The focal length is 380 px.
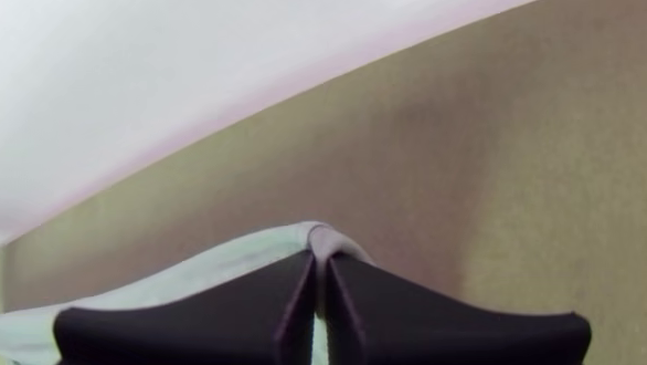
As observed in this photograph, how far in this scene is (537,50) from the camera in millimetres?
164

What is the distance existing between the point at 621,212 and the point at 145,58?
0.263 m

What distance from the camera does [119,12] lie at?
0.161 m

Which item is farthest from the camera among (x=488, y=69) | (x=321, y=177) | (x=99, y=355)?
(x=321, y=177)

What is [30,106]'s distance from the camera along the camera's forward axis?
203 millimetres

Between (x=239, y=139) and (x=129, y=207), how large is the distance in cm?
11.8

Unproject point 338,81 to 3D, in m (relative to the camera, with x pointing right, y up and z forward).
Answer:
(0.009, 0.058, 0.212)

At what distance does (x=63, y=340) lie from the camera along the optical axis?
37mm

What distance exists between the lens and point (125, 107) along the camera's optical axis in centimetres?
23.0

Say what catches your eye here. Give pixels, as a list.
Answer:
- cloth (159, 278)

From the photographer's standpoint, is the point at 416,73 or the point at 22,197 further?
the point at 22,197

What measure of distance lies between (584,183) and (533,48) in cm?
7.3

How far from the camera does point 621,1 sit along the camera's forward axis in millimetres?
143

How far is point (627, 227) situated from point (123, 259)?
32.8 centimetres

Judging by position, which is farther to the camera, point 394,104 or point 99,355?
point 394,104

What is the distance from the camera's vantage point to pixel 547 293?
0.144 meters

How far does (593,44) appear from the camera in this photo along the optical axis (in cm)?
15.0

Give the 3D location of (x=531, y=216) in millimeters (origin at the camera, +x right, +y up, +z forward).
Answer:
(94, -16, 154)
